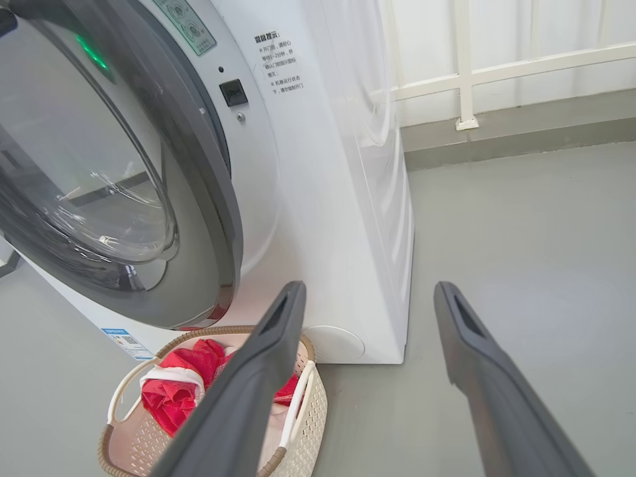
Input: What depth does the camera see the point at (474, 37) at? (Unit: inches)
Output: 44.5 inches
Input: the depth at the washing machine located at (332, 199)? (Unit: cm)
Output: 37.4 centimeters
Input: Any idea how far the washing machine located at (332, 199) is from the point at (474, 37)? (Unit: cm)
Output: 114.1 centimeters
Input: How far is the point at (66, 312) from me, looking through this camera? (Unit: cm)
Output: 114.4 centimeters
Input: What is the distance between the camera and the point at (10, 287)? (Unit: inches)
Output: 58.6 inches
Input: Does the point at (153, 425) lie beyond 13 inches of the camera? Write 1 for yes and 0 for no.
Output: 1
